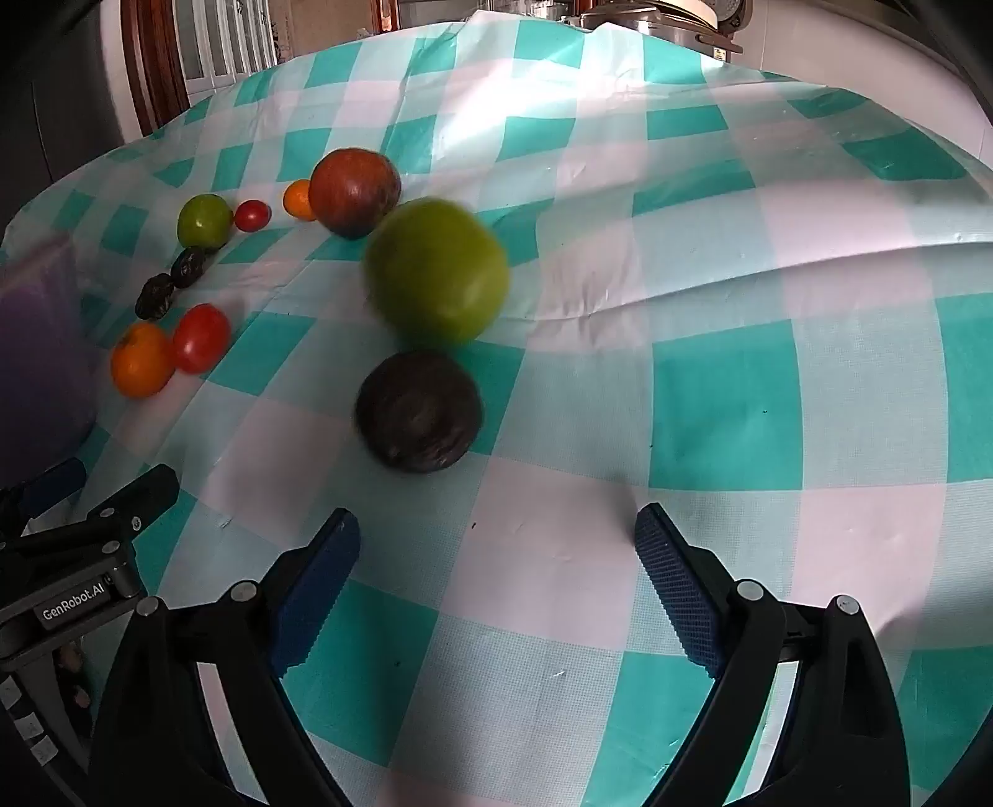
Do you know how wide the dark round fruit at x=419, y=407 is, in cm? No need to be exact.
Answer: It's about 4 centimeters across.
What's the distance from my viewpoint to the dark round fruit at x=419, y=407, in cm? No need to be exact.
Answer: That's 12 centimeters.
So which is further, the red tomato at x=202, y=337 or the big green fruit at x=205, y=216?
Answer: That's the big green fruit.
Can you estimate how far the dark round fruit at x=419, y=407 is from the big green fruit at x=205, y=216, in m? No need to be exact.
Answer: About 0.31 meters, straight-line.
